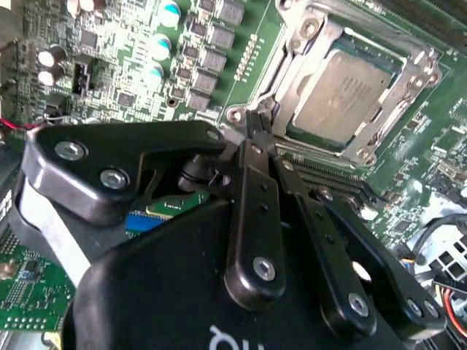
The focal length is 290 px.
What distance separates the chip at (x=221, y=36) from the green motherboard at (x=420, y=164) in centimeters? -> 16.3 centimeters
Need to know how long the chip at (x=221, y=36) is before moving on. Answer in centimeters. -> 1.1 centimeters
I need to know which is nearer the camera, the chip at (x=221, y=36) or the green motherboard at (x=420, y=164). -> The chip
